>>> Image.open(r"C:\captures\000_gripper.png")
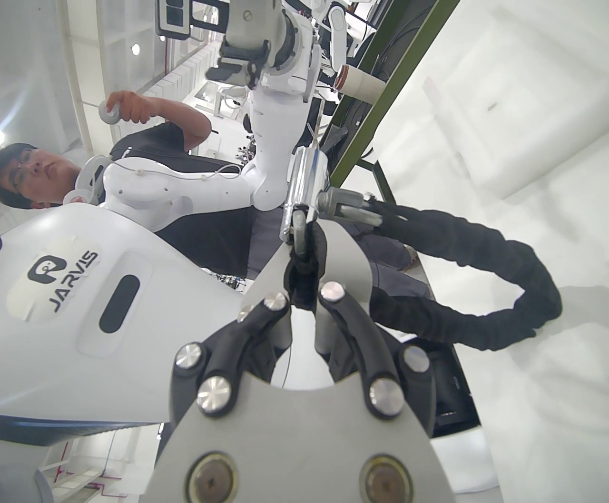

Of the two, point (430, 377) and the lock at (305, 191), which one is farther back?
The lock at (305, 191).
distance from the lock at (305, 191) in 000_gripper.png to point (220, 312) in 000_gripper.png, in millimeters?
310 mm.
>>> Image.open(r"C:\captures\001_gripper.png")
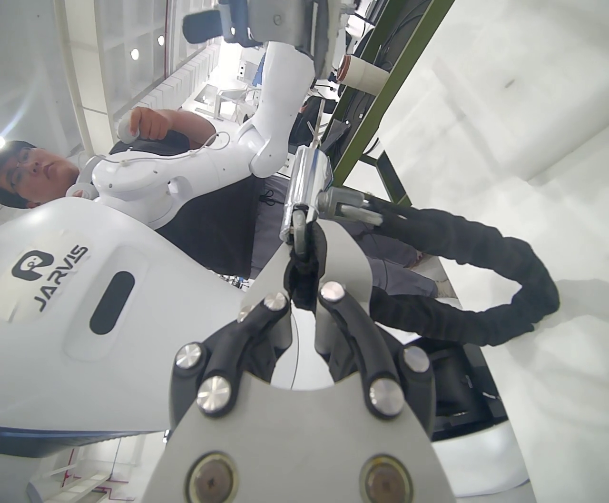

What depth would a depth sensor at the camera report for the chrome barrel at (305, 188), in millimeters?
109 mm.
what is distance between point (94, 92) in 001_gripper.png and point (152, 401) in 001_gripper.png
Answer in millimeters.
5397 mm.
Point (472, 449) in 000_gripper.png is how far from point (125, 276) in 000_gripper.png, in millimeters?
935 mm.
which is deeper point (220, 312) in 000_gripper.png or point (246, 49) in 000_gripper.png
Point (220, 312) in 000_gripper.png.
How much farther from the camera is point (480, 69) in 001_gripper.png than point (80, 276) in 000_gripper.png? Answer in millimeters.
77 mm.
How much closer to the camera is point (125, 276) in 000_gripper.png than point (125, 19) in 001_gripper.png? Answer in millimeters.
3286 mm.
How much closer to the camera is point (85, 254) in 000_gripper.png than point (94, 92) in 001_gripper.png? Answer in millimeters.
3258 mm.
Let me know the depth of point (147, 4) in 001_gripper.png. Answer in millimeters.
3832 mm.
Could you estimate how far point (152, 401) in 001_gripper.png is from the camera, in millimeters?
239 mm.
